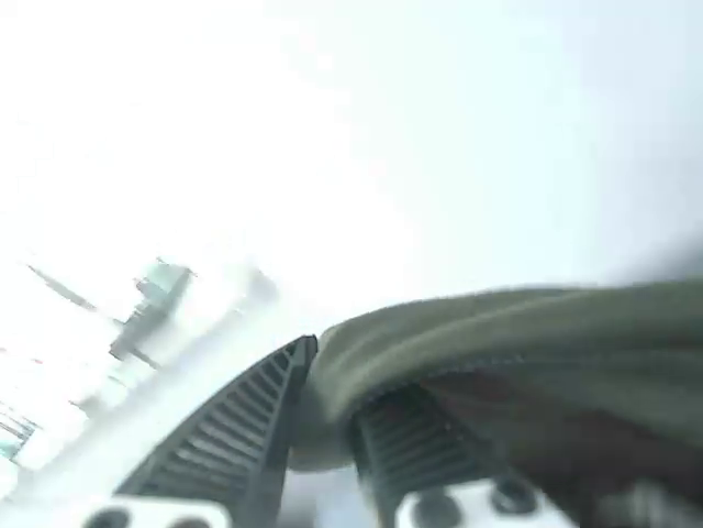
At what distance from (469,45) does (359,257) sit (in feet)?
0.855

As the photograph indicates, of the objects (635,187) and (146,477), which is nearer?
(146,477)

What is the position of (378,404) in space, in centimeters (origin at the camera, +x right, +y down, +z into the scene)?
(0.8, 3.1, 10.8)

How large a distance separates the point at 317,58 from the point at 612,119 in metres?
0.308

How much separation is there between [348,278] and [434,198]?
14.6cm

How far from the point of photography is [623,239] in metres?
0.548

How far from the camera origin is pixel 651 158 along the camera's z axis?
0.514 meters

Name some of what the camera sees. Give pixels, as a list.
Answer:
- shirt (516,331)

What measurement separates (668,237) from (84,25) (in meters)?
0.653

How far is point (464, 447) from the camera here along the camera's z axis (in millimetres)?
91

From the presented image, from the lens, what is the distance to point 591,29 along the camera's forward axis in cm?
48.3

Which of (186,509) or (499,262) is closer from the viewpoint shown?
(186,509)

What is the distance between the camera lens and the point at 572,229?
551 millimetres

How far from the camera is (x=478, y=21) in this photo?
1.634ft

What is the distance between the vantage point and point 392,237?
59.2cm

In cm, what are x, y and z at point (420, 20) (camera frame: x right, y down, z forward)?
(8.0, -24.3, 51.2)

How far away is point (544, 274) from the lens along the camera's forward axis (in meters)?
0.573
